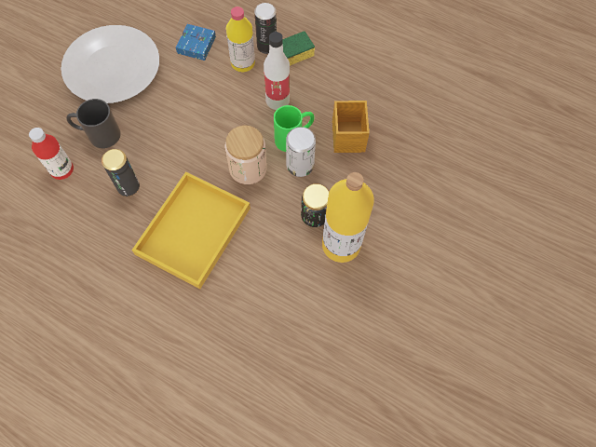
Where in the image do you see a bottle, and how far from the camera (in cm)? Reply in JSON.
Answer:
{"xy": [277, 74], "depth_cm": 137.2}

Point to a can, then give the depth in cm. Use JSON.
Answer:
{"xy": [264, 25], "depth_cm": 147.0}

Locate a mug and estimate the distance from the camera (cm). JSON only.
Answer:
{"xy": [95, 115], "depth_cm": 144.5}

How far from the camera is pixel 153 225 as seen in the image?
52.92 inches

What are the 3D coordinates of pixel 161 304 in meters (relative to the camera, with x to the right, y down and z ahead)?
(-0.295, 0.174, 1.294)

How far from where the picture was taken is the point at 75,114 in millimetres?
1389

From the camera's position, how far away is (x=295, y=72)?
60.98 inches

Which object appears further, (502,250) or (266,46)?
(266,46)

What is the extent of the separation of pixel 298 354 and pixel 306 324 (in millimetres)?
66

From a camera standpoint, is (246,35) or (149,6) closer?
(246,35)

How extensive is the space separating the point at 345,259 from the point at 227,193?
12.15 inches

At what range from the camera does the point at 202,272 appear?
132.1 cm

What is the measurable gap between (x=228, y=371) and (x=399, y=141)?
0.682 metres

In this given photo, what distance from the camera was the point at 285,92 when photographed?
1447 mm

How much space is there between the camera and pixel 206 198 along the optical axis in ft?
4.575

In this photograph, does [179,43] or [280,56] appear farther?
[179,43]

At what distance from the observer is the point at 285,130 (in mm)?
1367

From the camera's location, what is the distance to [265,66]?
4.510ft

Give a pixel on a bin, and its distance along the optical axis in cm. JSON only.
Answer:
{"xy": [350, 122], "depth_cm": 148.5}

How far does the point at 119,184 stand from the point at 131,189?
39 mm

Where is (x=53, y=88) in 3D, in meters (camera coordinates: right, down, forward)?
(-0.621, -0.342, 1.518)
